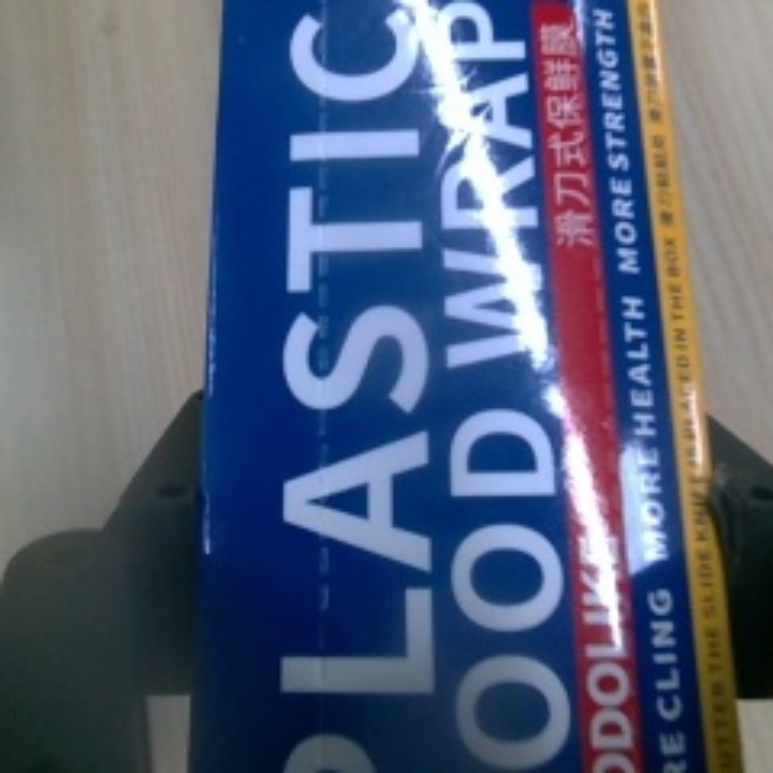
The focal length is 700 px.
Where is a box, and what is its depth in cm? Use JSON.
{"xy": [462, 603], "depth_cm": 5.8}
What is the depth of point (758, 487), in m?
0.069
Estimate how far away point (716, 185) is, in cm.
19.8
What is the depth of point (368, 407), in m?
0.062
